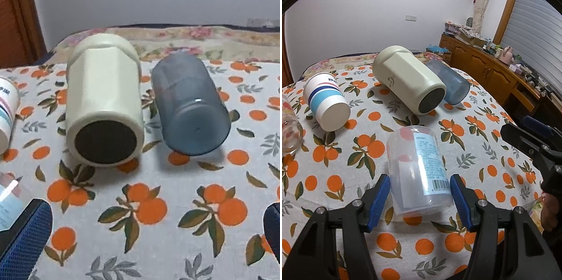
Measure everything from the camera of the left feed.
- The cream tumbler near (105, 109) is how far from the camera in mm? Leave out the unit.
= 216
- From the camera, how far is the orange-print tablecloth near (165, 232) in mm? Leave out the unit.
= 198
- What distance separates the blue-grey cup near (188, 109) from the camera in mm? Leave out the unit.
= 228
- What does the blue-grey cup near (188, 109) measure across in mm? Leave out the unit.
= 58
